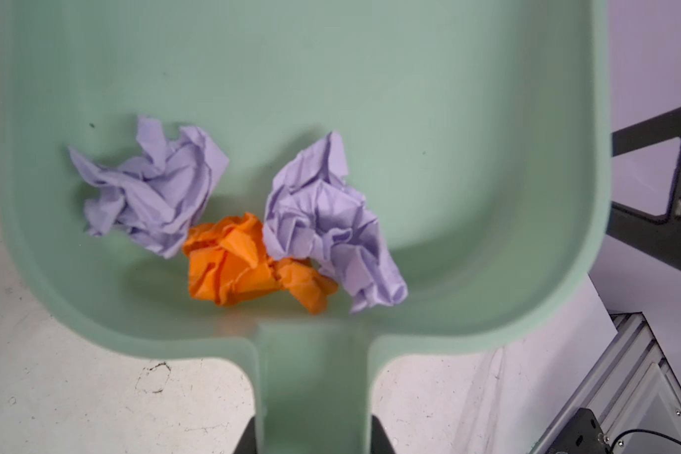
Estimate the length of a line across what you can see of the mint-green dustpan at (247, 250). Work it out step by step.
Real size ≈ 13.1 cm
Edge pixels: (8, 250), (598, 250)
Size in pixels = 598 - 8 = 590 px
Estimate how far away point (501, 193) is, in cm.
9.8
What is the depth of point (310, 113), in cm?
10.0
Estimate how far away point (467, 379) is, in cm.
36.5
